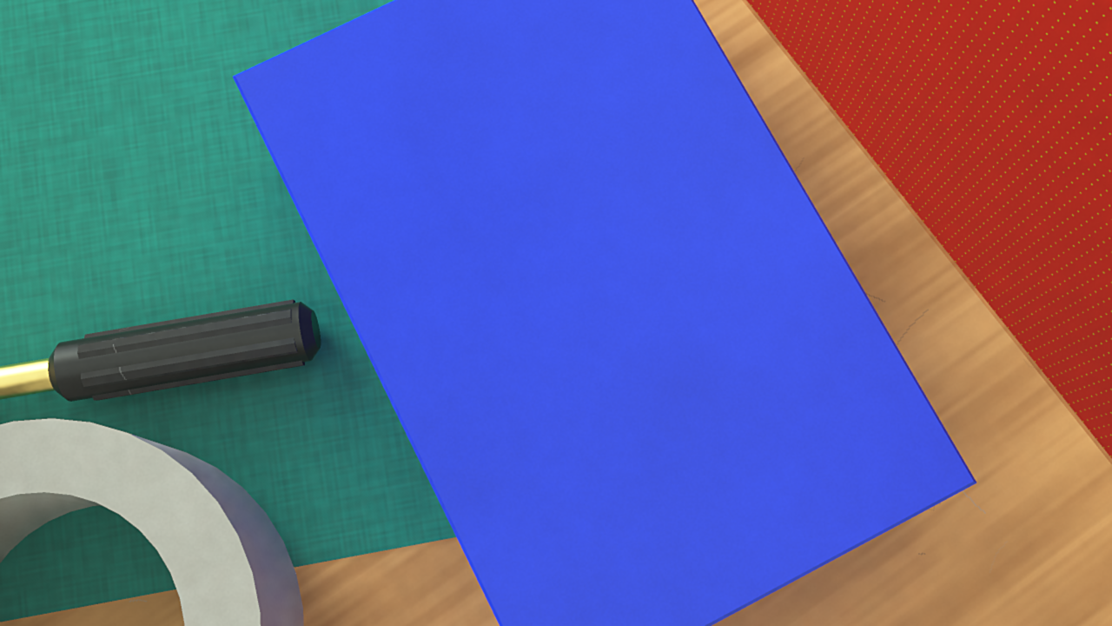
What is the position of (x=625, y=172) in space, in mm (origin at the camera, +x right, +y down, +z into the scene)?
(18, -36, 304)

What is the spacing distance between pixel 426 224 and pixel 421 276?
0.044ft

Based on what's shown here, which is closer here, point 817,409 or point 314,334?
point 817,409

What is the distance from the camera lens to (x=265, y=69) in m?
0.31

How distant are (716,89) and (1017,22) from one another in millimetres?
576

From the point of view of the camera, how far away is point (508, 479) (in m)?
0.29

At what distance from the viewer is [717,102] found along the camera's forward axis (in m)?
0.31

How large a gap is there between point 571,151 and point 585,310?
0.04 m

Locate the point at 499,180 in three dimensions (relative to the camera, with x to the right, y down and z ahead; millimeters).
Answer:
(-14, -34, 304)

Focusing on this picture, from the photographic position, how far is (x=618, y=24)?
31.2 cm

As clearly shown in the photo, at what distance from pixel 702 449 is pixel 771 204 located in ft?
0.21

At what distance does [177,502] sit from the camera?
11.61 inches

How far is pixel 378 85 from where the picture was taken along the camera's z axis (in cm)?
30.9

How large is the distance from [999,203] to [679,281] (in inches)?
29.45

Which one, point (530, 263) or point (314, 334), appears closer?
point (530, 263)

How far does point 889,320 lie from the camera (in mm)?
352

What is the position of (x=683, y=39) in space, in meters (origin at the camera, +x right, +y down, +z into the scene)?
(0.033, -0.071, 0.311)

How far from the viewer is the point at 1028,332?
105.5 centimetres

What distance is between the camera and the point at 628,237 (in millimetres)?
300

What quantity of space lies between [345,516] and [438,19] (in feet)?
0.46
